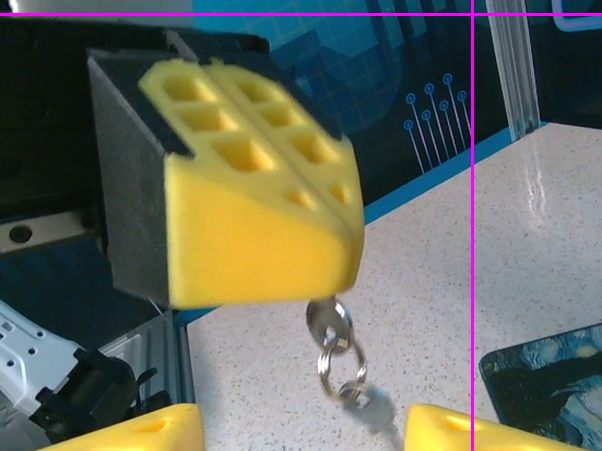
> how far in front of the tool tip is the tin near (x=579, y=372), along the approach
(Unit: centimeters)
Close to 14.9 centimetres.
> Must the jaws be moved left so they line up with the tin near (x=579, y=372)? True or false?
false
